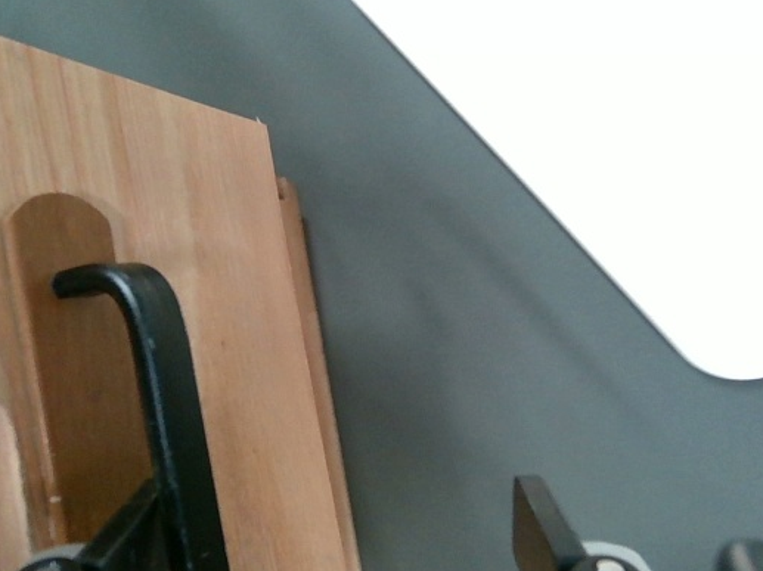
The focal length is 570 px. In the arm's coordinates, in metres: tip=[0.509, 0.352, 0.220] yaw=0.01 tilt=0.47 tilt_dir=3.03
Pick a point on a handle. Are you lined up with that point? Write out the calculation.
Handle: pixel (170, 425)
Where the gripper would land: (530, 346)
Gap right in the picture ~ -0.018 m
Gap up in the picture ~ 0.026 m, ignoring height (the point only appears below the landing spot because of the viewpoint)
Picture right, in the arm's axes = (cos(yaw), sin(yaw)) = (cos(0.01), sin(0.01)) = (1.000, 0.010)
Picture up, in the arm's axes = (-sin(yaw), cos(yaw)) = (-0.010, 1.000)
Move = gap right * picture right + gap up * picture up = -0.018 * (1.000, 0.010) + 0.026 * (-0.010, 1.000) = (-0.018, 0.026) m
New position = tip + move = (0.509, 0.352) + (-0.018, 0.026) = (0.491, 0.378) m
Distance to move = sqrt((-0.018)**2 + 0.026**2) = 0.032 m
Lined up (within 0.02 m)? 0.032 >= 0.02, so no
